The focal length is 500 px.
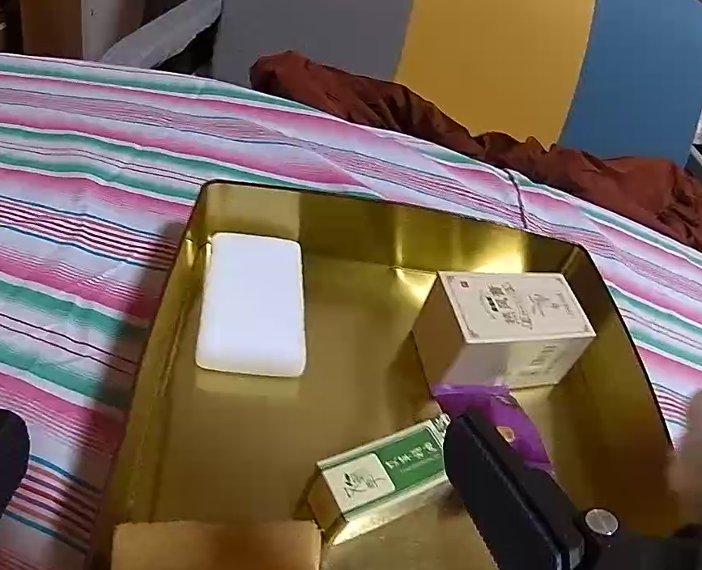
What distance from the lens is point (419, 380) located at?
28.6 cm

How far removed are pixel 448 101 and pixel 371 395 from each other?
2.726ft

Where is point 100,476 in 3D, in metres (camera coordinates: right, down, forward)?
(-0.111, 0.091, 0.197)

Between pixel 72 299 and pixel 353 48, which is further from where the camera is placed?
pixel 353 48

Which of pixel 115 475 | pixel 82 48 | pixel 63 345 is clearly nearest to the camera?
pixel 115 475

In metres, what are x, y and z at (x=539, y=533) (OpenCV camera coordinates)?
(0.035, 0.042, 0.075)

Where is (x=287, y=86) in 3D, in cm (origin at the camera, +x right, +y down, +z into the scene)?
(-6.6, -22.5, 52.9)

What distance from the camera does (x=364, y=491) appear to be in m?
0.191

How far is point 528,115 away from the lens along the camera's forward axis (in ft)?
3.148

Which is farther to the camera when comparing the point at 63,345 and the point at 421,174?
the point at 421,174

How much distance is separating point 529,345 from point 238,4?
0.908m

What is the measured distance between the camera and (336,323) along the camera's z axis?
30.1 cm

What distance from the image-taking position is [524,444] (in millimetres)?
233

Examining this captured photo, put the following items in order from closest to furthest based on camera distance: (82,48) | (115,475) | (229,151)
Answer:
1. (115,475)
2. (229,151)
3. (82,48)

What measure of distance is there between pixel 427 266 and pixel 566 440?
0.152m

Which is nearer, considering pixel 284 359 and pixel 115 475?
pixel 115 475

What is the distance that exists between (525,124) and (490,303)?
2.739ft

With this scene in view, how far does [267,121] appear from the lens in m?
0.460

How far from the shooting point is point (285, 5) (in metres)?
0.872

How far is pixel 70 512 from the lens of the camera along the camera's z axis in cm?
18.0

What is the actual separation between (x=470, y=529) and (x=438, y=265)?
0.182m

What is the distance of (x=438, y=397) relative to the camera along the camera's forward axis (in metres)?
0.265

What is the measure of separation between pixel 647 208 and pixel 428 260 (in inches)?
19.26
